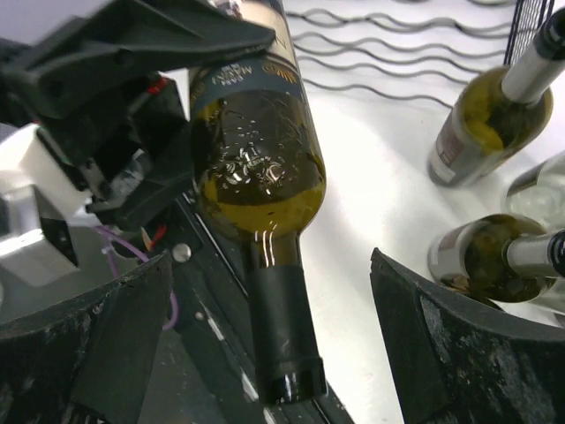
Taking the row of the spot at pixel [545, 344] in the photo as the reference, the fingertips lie above it.
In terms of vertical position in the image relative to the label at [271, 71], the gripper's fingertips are further down.
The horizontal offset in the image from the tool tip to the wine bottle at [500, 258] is 0.169 m to the right.
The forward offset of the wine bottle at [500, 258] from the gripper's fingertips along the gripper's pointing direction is 0.058 m.
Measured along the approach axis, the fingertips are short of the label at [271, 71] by 0.099 m.
